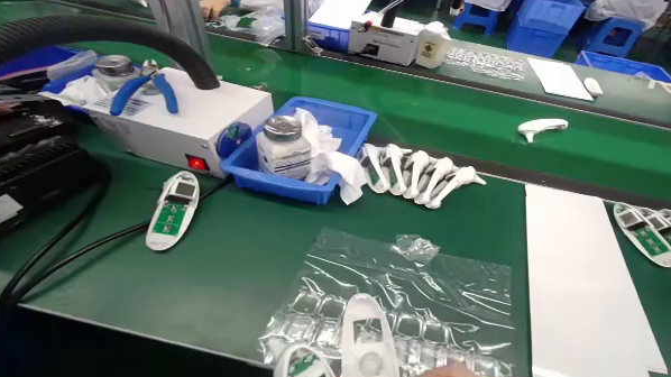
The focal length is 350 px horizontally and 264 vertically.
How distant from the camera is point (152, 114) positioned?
17.35 inches

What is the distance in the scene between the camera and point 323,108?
21.57 inches

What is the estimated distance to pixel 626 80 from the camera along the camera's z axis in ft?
2.76

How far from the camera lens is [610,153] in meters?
0.57

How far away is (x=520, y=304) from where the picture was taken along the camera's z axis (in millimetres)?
385

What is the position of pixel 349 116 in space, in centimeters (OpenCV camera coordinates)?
(2.2, -15.3, 55.2)

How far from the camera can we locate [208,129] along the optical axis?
426 millimetres

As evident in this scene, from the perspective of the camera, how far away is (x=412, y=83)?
0.82 m

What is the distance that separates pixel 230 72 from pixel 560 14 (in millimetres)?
2594

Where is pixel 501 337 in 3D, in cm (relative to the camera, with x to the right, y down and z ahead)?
(16.7, 19.5, 36.5)

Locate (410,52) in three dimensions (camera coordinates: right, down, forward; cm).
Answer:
(16.8, -41.6, 74.1)

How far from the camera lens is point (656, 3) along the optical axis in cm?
209.6

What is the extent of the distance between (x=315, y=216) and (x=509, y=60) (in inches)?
32.29

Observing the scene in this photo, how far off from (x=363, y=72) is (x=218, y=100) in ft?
1.61

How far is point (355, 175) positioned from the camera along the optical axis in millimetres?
450
